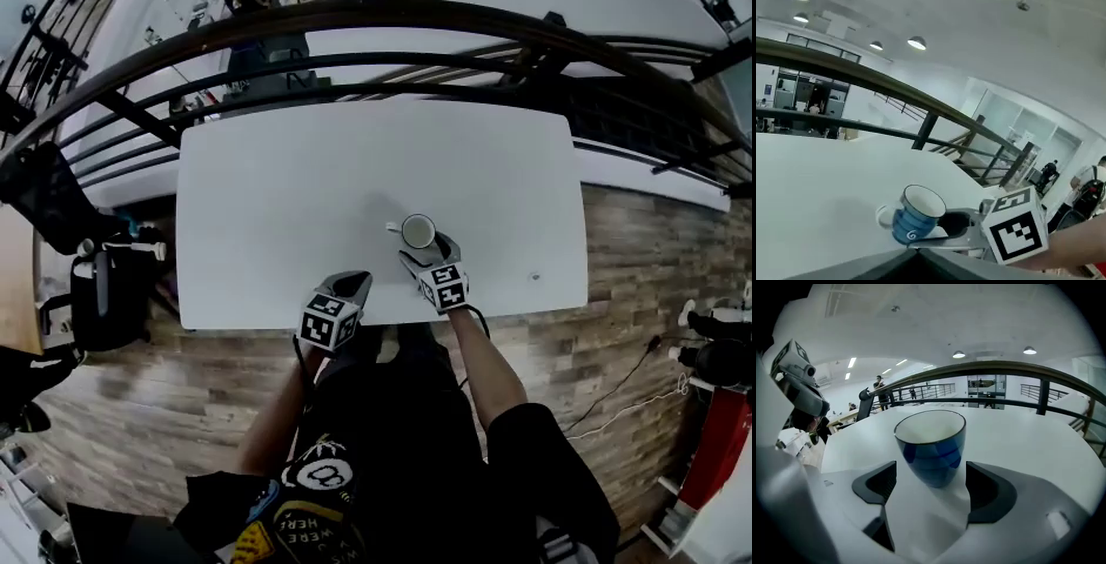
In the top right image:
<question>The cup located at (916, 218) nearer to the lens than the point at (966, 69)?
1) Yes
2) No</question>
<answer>1) Yes</answer>
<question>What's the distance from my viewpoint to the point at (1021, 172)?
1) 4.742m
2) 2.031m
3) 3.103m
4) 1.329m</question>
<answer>1) 4.742m</answer>
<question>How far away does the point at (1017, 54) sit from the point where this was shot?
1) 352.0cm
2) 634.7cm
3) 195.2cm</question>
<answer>1) 352.0cm</answer>
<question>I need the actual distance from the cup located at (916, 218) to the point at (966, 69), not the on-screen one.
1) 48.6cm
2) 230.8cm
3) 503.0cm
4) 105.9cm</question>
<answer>3) 503.0cm</answer>
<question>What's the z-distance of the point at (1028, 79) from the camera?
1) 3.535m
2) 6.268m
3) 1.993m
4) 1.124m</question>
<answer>1) 3.535m</answer>
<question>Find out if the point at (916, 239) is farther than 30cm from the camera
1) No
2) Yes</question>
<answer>1) No</answer>
